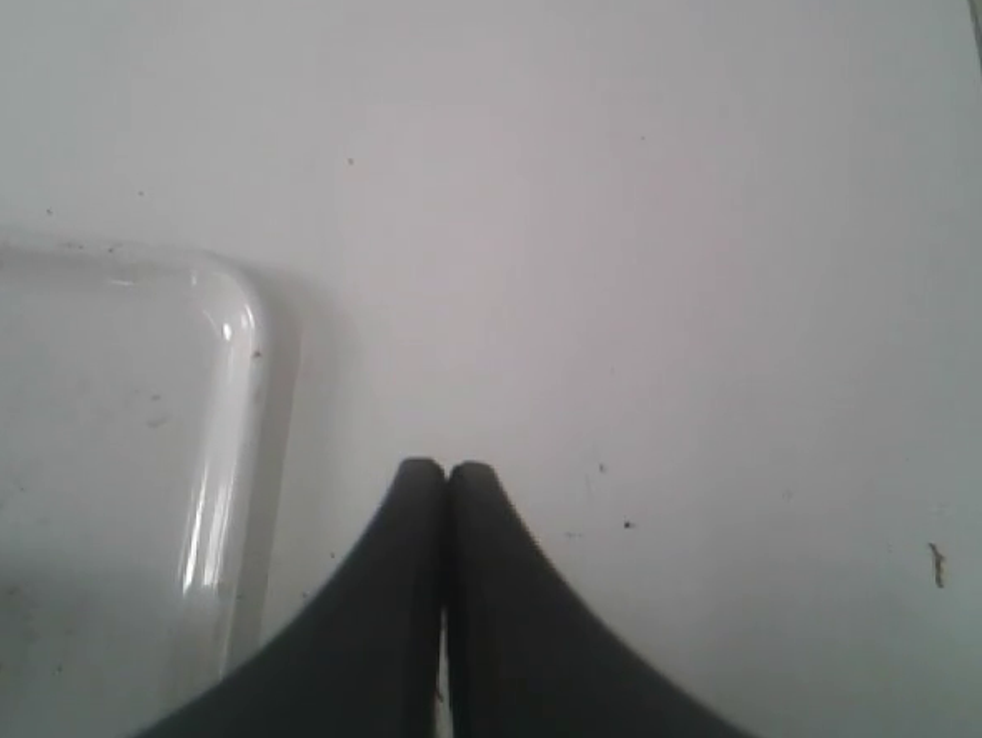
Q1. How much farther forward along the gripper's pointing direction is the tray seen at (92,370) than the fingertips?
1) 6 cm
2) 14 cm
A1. 2) 14 cm

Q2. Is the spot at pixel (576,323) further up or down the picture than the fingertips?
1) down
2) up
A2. 2) up

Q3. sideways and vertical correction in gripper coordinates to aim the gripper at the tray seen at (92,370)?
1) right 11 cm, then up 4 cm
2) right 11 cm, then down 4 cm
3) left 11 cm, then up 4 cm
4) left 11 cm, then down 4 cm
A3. 4) left 11 cm, then down 4 cm

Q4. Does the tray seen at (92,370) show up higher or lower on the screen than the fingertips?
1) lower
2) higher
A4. 2) higher

